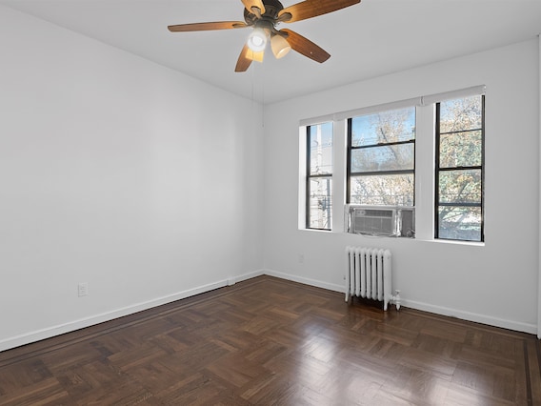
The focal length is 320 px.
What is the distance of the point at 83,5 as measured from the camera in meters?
2.43

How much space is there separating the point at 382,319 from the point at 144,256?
2.57 m

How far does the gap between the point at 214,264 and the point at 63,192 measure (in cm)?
202

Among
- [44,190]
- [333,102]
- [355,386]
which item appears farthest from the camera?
[333,102]

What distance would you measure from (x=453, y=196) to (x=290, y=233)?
7.08 ft

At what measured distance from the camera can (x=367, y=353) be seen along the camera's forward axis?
2552mm

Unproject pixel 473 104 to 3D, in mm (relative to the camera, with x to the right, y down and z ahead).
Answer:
(2094, -1016, 3340)

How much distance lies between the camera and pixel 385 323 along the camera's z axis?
3170 millimetres

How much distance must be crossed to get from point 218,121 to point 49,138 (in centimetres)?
205

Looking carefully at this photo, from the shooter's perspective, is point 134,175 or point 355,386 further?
point 134,175

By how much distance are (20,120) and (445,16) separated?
11.5 ft

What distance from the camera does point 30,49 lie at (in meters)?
2.58

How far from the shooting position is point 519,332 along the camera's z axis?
9.73 feet

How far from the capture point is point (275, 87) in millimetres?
4190

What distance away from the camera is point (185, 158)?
3.84 m

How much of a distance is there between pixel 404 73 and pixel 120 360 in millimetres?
3939

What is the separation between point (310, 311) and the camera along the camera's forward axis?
3.48 meters

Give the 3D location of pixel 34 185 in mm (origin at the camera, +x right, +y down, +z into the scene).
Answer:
(-1956, -146, 2618)

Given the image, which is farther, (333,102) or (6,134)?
(333,102)

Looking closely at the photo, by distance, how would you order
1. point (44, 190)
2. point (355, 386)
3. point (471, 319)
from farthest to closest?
point (471, 319) → point (44, 190) → point (355, 386)

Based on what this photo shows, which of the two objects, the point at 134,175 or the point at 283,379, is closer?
the point at 283,379

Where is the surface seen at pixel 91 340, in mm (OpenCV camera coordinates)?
(-1525, 1174, 2702)

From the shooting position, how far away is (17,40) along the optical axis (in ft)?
8.25
